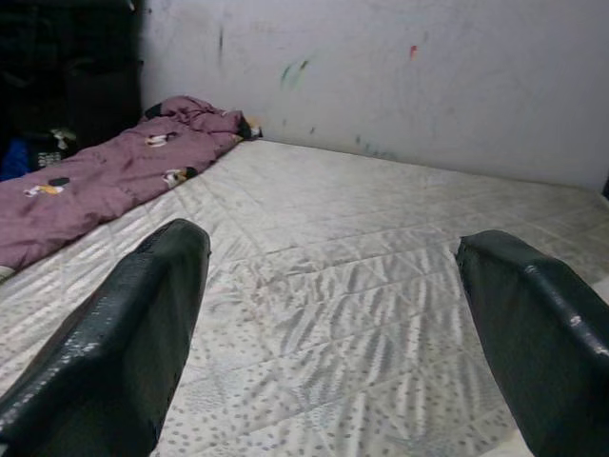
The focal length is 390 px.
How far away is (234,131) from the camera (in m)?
1.529

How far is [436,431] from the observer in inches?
20.54

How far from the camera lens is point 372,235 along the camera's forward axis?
3.194 ft

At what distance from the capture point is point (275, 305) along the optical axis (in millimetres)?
729

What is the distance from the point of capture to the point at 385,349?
0.646m

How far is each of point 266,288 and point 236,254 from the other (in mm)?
141

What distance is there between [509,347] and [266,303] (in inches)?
26.40

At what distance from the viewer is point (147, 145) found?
4.497 feet

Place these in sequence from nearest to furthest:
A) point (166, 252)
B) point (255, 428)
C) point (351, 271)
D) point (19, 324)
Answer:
point (166, 252) < point (255, 428) < point (19, 324) < point (351, 271)

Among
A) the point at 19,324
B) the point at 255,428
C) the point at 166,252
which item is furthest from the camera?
the point at 19,324

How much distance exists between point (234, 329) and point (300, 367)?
137 millimetres

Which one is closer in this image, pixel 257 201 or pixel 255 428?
pixel 255 428

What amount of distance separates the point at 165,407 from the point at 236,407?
1.692 ft

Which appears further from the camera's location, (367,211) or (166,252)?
(367,211)

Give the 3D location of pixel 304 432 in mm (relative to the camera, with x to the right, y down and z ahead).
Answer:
(1, 270, 511)

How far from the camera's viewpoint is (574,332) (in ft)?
0.202

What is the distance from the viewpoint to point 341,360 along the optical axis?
0.620 m

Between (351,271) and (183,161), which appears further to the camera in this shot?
(183,161)

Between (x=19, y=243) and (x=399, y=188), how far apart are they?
1.016 metres

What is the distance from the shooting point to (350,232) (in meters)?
0.977

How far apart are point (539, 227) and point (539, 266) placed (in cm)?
116.9

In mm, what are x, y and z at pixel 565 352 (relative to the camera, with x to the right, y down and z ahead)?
(43, 20, 63)

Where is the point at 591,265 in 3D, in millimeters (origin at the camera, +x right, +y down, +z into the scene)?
(681, 89, 917)
